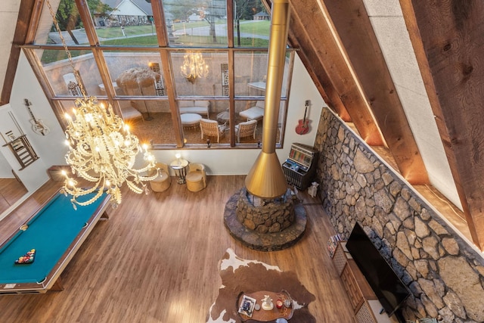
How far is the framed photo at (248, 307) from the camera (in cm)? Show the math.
Edge pixels: (249, 296), (243, 315)
Real size ≈ 28.1 cm
Size in pixels = √((249 − 243)² + (315 − 296)²) = 20 px
Focal length ≈ 220 px
Distance = focal length × real size / size in pixels = 220 × 28.1 / 20 = 309.1 cm
